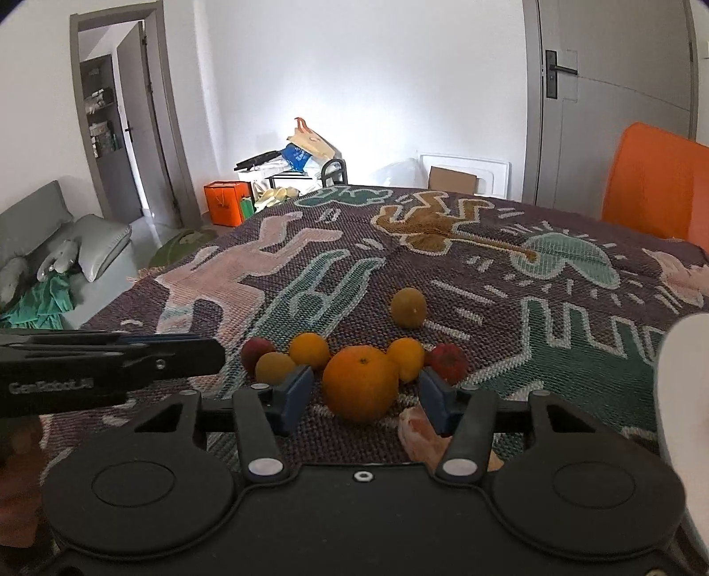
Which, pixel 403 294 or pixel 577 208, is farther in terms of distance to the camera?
pixel 577 208

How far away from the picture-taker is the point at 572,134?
115.8cm

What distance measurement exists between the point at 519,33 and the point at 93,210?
270.4cm

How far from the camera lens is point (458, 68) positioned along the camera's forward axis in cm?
125.5

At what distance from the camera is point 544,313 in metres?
0.220

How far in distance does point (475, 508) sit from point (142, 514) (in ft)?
0.184

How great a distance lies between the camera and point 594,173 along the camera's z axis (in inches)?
47.07

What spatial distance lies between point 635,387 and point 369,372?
17.2 centimetres

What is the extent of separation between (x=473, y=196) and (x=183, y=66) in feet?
8.566

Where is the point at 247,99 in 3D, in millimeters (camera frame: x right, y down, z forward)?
(-797, -1332, 1892)

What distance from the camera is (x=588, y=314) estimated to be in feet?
0.705

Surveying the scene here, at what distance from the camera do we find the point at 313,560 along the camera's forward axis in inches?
1.38

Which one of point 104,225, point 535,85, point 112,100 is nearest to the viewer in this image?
point 535,85

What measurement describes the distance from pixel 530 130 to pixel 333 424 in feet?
5.164

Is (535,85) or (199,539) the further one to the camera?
(535,85)

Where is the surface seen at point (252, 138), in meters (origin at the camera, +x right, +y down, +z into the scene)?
(-0.785, -1.091, 2.066)

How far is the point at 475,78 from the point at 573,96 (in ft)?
1.548

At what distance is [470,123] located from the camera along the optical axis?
54.69 inches

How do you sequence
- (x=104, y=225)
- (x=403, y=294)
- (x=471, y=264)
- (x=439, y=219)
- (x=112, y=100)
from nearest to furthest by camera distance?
(x=403, y=294) < (x=471, y=264) < (x=439, y=219) < (x=104, y=225) < (x=112, y=100)

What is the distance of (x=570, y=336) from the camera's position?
0.199m

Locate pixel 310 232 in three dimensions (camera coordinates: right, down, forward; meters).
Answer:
(-0.062, -0.070, 0.375)

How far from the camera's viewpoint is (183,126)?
2.062 meters

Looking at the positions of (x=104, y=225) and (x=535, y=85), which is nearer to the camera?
(x=535, y=85)
